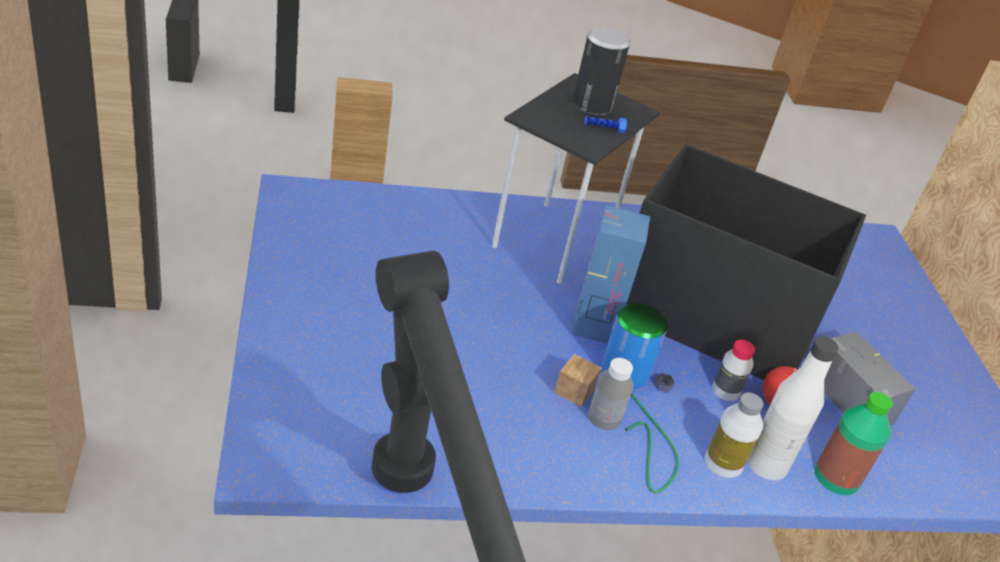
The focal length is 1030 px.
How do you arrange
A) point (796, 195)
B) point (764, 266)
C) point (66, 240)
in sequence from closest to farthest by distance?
point (764, 266) → point (796, 195) → point (66, 240)

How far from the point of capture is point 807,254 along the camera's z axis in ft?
5.42

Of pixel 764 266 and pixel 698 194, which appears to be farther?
pixel 698 194

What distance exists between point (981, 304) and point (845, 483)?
0.55 metres

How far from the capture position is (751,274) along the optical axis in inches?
58.65

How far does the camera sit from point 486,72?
4.05 metres

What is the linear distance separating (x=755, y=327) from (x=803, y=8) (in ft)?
10.11

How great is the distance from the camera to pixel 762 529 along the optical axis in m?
2.50

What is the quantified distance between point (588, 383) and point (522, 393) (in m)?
0.10

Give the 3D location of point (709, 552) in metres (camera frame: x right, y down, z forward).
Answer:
(0.494, 0.639, 2.420)

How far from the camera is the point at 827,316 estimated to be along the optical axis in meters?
1.73

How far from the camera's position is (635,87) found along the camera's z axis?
128.74 inches

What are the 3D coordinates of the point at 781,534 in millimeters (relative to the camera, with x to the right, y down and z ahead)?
(668, 601, 2437)

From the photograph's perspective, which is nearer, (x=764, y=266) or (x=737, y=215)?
(x=764, y=266)

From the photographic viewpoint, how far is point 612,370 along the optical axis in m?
1.39

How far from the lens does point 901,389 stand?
4.911ft

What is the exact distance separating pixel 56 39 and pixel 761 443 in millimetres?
1714
